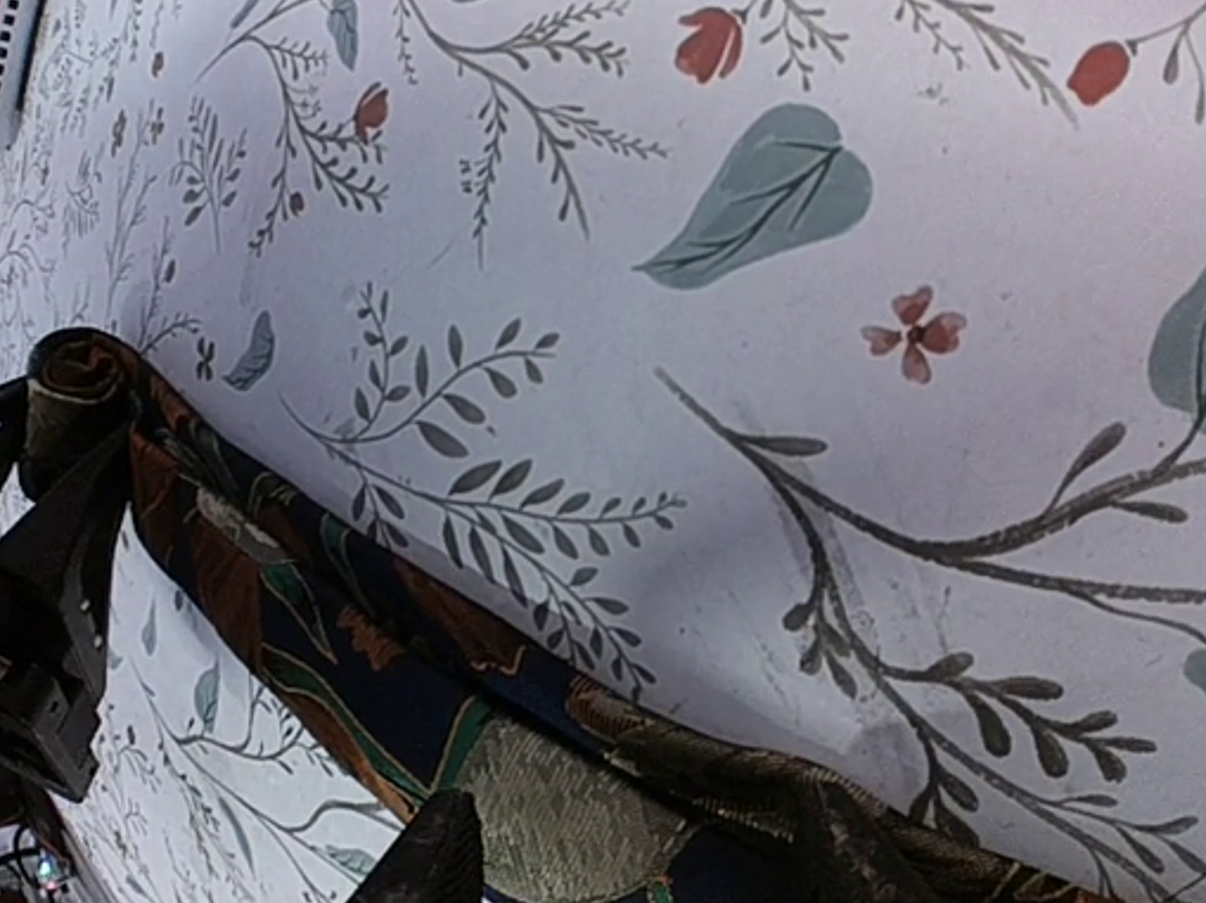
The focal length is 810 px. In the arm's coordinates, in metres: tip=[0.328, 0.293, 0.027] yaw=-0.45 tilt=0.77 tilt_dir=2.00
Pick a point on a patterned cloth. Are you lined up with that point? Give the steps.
Patterned cloth: at (657, 849)
Spot straight below the gripper: (685, 786)
Error right in the picture: about -0.002 m
Error up in the picture: about -0.010 m
Picture right, in the arm's axes = (cos(yaw), sin(yaw)) = (cos(-0.45), sin(-0.45)) = (0.900, -0.435)
Picture up, in the arm's axes = (-sin(yaw), cos(yaw)) = (0.435, 0.900)
Move = error right * picture right + error up * picture up = -0.002 * (0.900, -0.435) + (-0.010) * (0.435, 0.900) = (-0.006, -0.008) m
Target = tip + move = (0.328, 0.293) + (-0.006, -0.008) = (0.322, 0.285) m
Distance to move = sqrt((-0.006)^2 + (-0.008)^2) = 0.010 m
Lined up (within 0.02 m)? 0.010 < 0.02, so yes
